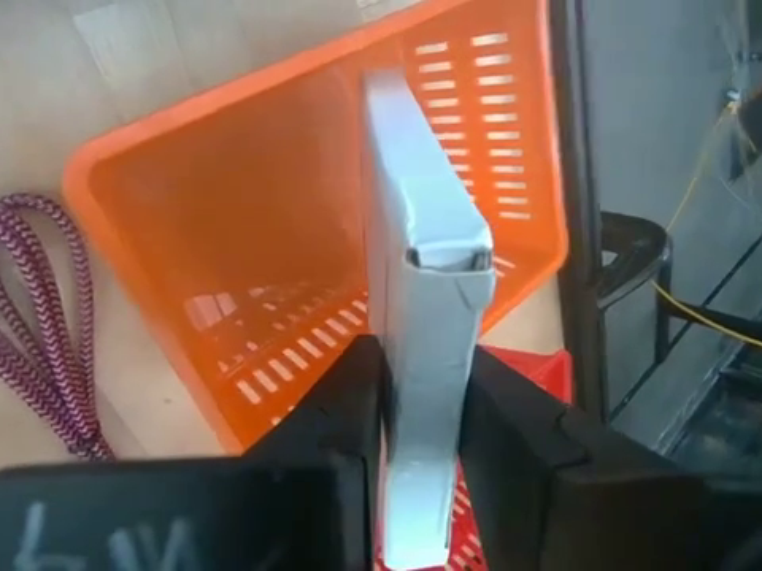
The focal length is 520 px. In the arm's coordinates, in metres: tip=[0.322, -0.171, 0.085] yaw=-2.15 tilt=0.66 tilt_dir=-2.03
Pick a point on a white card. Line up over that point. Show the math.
White card: at (419, 272)
Where the gripper would land: (230, 272)
Gap right in the picture ≈ -0.023 m, after correcting for the viewing angle (in raw pixels, the point is right of the landing spot)
Gap up in the picture ≈ 0.030 m
Picture right, in the arm's axes = (cos(yaw), sin(yaw)) = (cos(-2.15), sin(-2.15)) = (-0.547, -0.837)
Picture up, in the arm's axes = (-sin(yaw), cos(yaw)) = (0.837, -0.547)
Move = gap right × picture right + gap up × picture up = -0.023 × (-0.547, -0.837) + 0.030 × (0.837, -0.547) = (0.038, 0.003) m
New position = tip + move = (0.322, -0.171) + (0.038, 0.003) = (0.360, -0.168) m
Distance to move = √(0.038² + 0.003²) = 0.038 m
Lined up before the move (within 0.02 m)? 0.038 ≥ 0.02, so no
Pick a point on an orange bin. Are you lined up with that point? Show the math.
Orange bin: at (256, 206)
Where the gripper would land: (230, 272)
Gap right in the picture ≈ 0.010 m
Gap up in the picture ≈ 0.022 m
Picture right, in the arm's axes = (cos(yaw), sin(yaw)) = (cos(-2.15), sin(-2.15)) = (-0.547, -0.837)
Picture up, in the arm's axes = (-sin(yaw), cos(yaw)) = (0.837, -0.547)
Move = gap right × picture right + gap up × picture up = 0.010 × (-0.547, -0.837) + 0.022 × (0.837, -0.547) = (0.013, -0.020) m
New position = tip + move = (0.322, -0.171) + (0.013, -0.020) = (0.335, -0.191) m
Distance to move = √(0.013² + (-0.020)²) = 0.024 m
Lined up (within 0.02 m)? 0.024 ≥ 0.02, so no
